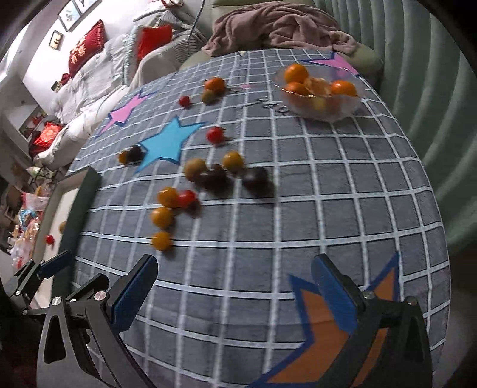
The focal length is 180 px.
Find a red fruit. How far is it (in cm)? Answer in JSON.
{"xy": [186, 197], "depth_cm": 17.9}
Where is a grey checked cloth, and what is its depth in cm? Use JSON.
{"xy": [219, 318], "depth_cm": 13.0}
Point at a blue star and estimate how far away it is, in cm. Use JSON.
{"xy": [164, 146], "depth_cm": 25.8}
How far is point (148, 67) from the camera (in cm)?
67.6
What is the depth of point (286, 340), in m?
0.109
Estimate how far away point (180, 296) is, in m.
0.147
